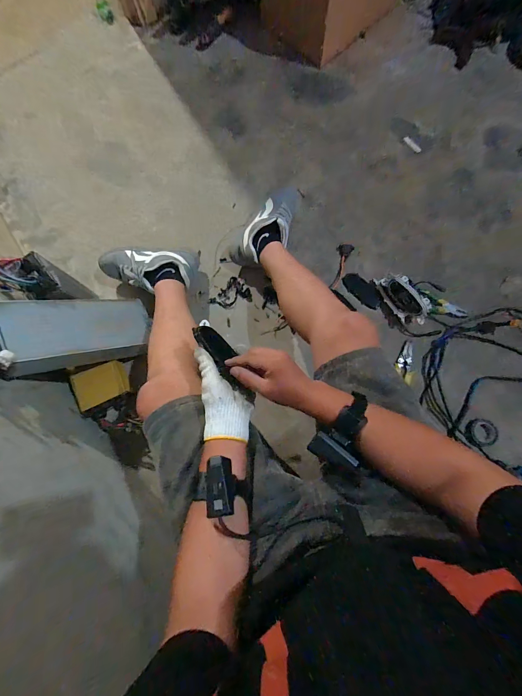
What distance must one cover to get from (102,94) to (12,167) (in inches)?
15.59

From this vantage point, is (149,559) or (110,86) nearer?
(149,559)

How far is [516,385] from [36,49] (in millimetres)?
1997

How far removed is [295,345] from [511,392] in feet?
2.010

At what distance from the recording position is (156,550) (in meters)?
0.575

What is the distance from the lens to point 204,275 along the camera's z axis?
898 millimetres

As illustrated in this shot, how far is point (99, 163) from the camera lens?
99.1 centimetres

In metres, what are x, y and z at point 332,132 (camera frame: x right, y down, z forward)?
(0.239, -0.719, 1.012)

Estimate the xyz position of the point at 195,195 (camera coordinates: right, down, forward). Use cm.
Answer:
(-21.0, -48.5, 96.8)

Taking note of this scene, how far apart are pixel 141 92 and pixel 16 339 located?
98.0 cm

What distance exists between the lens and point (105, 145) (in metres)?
1.006

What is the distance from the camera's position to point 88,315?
701 mm

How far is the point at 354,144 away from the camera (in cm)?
99.1

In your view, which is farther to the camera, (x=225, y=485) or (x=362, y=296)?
(x=362, y=296)

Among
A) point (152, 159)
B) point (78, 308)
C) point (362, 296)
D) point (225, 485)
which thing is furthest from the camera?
point (152, 159)

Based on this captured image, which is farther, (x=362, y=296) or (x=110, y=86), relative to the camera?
(x=110, y=86)

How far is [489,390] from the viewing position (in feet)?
2.894

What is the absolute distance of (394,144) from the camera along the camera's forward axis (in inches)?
40.56

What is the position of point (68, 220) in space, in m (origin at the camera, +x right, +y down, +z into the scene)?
(-0.597, -0.394, 0.943)

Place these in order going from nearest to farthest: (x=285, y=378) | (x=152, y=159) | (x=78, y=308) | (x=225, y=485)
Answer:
(x=225, y=485) < (x=285, y=378) < (x=78, y=308) < (x=152, y=159)

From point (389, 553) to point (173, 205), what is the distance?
1020 mm

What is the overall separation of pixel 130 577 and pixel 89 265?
31.64 inches

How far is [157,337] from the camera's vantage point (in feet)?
2.130
